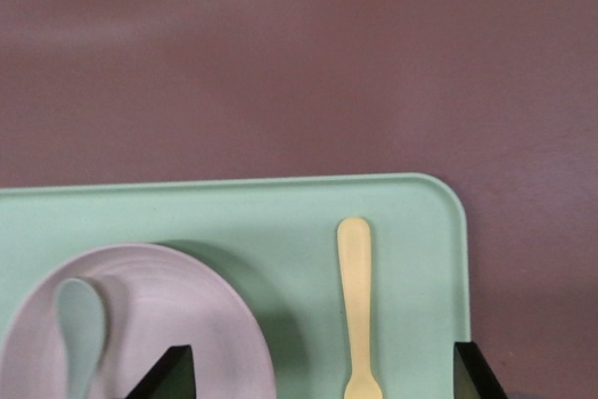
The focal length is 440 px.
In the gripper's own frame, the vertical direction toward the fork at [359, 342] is down.
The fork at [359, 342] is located 14 cm from the end effector's fingertips.
